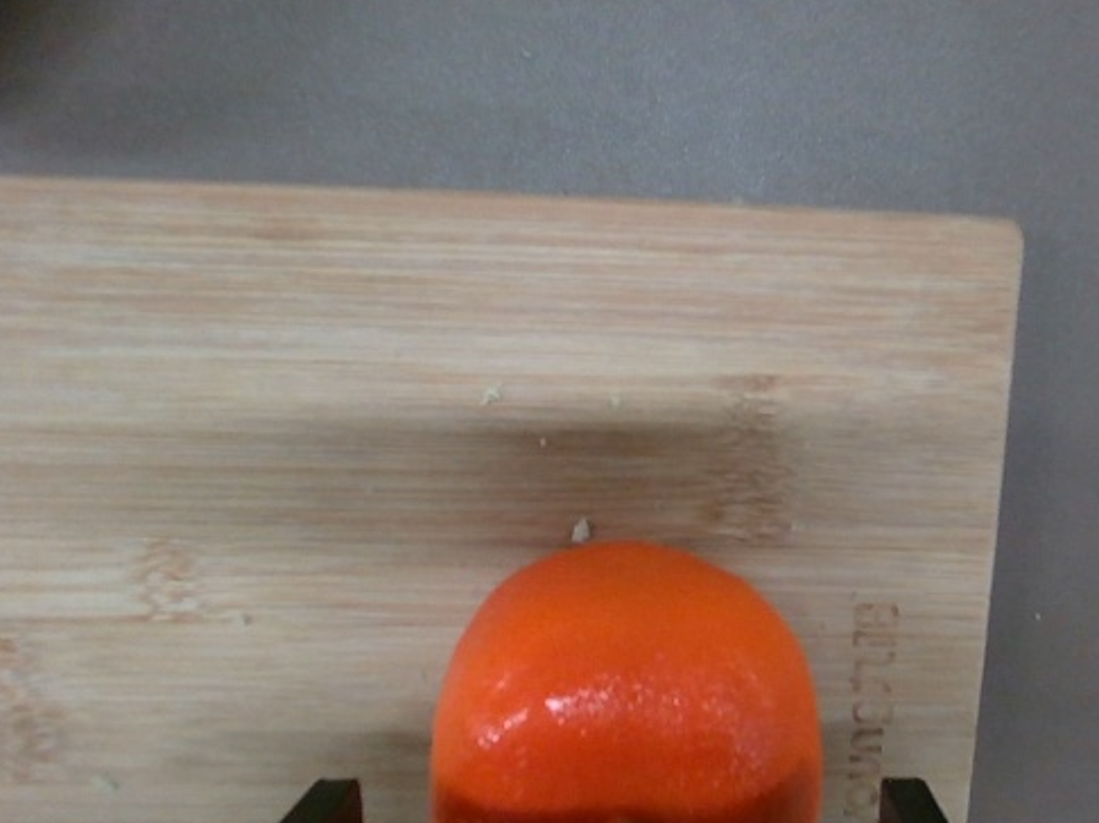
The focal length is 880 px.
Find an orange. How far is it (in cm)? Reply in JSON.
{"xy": [629, 706], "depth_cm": 13.9}
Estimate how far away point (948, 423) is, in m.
0.19
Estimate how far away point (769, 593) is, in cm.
19.2
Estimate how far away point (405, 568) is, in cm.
18.6
